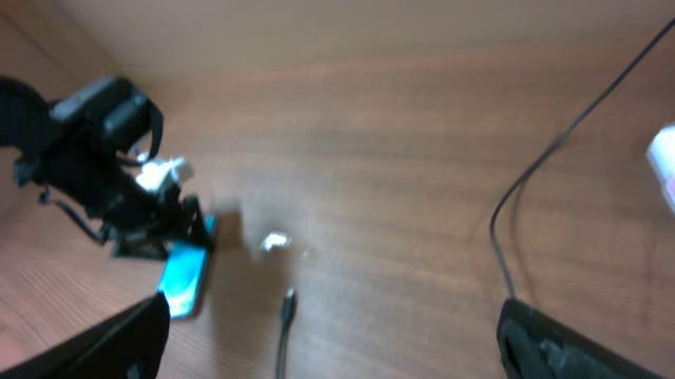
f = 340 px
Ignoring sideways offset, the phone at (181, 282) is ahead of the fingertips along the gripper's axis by 26.9 centimeters.
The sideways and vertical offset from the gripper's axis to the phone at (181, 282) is 19.4 centimeters to the left and 21.6 centimeters down.
